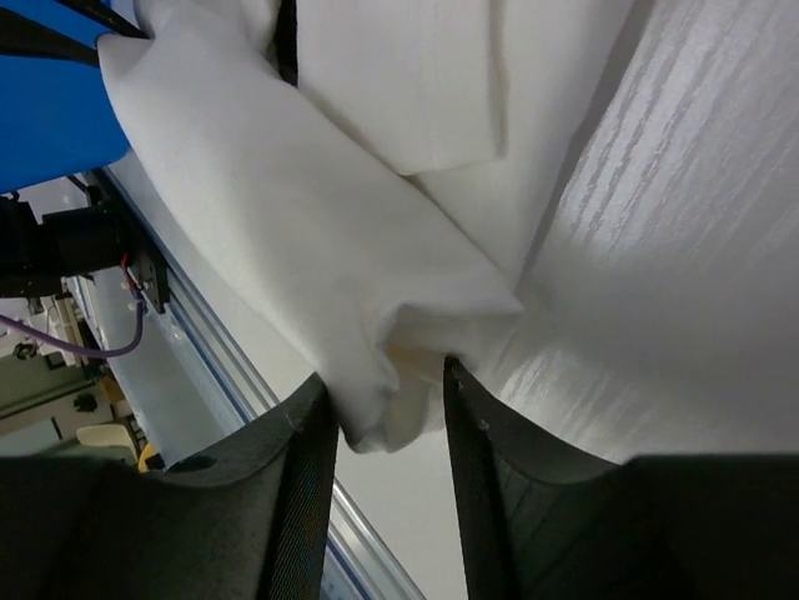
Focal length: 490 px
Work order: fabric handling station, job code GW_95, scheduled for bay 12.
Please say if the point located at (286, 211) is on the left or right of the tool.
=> left
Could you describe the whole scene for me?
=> White cloth lies folded and bunched on a light surface with a wood-like grain, and its near end is between two black gripper fingers. At the upper left, dark pointed tips meet the cloth beside a bright blue object. Beyond the table edge are a metal rail, some black equipment with a purple cable, and a blurry room.
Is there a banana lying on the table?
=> No, there is no banana in view.
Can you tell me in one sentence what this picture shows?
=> A black two-fingered gripper is at a piece of white fabric on a pale, grained surface, with another dark gripper tip and a blue object near the top left.
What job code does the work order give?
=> GW_95
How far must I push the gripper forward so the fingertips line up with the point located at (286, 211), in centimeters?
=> 2.9 cm
